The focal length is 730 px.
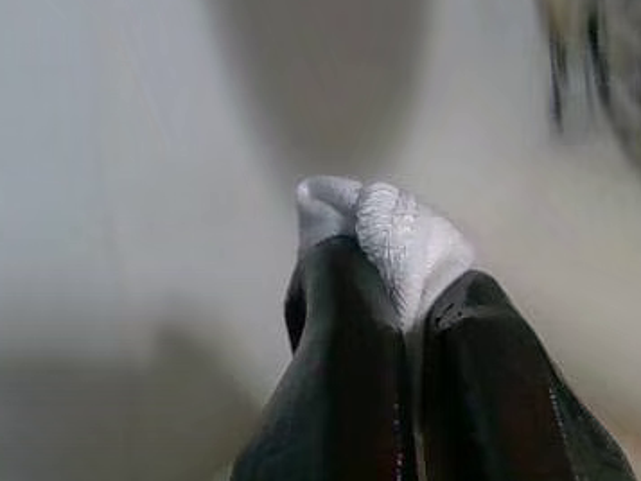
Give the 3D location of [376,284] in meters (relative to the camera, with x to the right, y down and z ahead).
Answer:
(0.006, 0.005, 0.082)

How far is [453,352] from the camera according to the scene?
73 mm

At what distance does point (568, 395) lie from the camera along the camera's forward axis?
72mm

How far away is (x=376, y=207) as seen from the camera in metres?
0.096

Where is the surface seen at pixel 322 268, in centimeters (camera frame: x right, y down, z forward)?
(0.0, 0.3, 8.6)

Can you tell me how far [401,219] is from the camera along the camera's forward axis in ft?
0.310

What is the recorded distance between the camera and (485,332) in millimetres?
75

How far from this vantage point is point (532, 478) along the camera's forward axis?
61mm

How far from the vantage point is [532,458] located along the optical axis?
0.063 meters

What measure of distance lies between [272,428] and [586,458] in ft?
0.093

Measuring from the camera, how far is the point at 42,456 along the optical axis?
0.233 m

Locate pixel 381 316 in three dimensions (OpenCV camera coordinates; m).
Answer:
(0.006, 0.008, 0.076)

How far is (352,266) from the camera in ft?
0.280
